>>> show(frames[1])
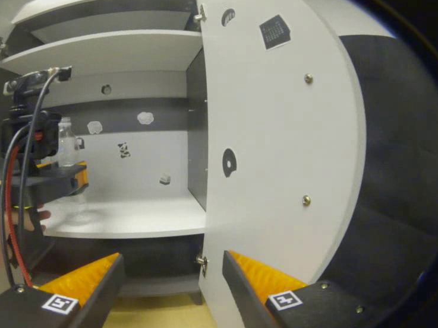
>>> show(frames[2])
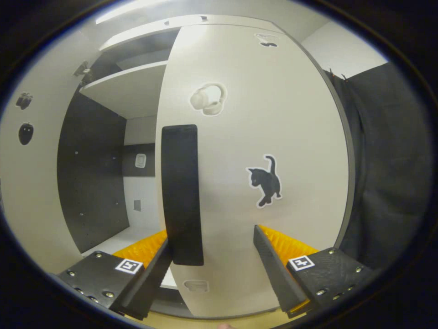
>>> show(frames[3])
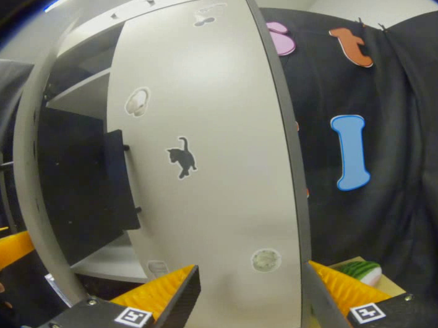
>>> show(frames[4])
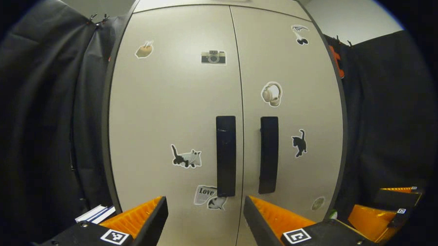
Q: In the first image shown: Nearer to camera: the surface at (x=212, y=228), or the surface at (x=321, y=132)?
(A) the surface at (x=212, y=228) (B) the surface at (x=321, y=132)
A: B
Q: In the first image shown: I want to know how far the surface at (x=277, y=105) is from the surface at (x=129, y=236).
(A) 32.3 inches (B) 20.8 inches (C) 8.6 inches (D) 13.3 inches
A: D
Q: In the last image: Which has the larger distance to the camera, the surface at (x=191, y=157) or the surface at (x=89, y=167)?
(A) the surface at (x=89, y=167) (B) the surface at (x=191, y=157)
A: A
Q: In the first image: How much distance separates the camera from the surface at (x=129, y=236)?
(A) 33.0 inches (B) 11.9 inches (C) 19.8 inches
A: B
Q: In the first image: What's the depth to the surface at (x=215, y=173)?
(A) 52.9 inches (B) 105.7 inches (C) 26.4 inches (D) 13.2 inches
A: D
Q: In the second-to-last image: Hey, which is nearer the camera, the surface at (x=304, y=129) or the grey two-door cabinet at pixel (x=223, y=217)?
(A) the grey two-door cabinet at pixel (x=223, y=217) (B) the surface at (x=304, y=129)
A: A
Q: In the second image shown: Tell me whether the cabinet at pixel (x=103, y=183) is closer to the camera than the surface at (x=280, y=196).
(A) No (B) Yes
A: A
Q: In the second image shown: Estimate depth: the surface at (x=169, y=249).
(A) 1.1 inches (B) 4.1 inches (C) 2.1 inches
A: B
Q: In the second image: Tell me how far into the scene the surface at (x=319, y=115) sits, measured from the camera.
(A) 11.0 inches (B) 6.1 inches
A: B
